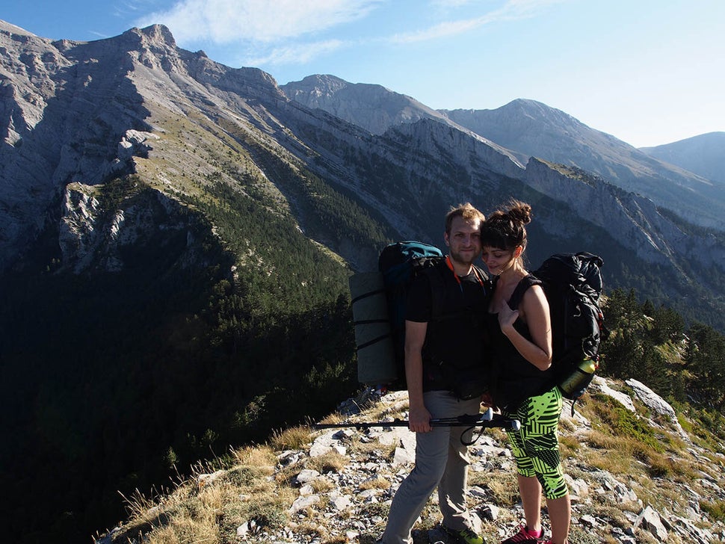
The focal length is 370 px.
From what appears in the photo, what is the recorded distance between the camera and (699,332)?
157ft

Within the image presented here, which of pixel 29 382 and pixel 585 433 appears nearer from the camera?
pixel 585 433

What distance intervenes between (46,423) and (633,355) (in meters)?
89.4

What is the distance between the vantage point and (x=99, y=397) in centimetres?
6500

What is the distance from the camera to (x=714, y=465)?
381 inches

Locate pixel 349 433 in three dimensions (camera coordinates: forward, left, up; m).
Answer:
(8.27, 0.30, -3.64)

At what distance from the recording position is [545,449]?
12.9 feet

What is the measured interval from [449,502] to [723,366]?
46.6 m

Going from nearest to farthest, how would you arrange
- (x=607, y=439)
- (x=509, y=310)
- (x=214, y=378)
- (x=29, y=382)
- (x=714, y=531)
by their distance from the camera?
(x=509, y=310) < (x=714, y=531) < (x=607, y=439) < (x=214, y=378) < (x=29, y=382)

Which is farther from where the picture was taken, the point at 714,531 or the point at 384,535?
the point at 714,531

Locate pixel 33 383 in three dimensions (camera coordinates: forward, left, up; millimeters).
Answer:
(77062, 69346, -23535)

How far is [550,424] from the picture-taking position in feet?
12.8

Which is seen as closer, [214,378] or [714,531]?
[714,531]

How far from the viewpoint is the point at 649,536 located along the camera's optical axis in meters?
5.22

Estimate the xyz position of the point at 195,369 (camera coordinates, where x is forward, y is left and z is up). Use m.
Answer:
(62.00, 28.31, -16.53)

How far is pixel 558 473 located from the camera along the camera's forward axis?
3904 mm

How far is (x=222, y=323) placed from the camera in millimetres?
64688

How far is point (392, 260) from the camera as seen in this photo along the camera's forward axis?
4363 mm

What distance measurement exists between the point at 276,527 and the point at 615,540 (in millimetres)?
4655

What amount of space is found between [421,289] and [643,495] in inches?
251

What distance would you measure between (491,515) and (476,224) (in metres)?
4.24

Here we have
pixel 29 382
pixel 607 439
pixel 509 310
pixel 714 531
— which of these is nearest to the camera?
pixel 509 310

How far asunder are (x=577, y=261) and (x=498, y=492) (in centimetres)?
400
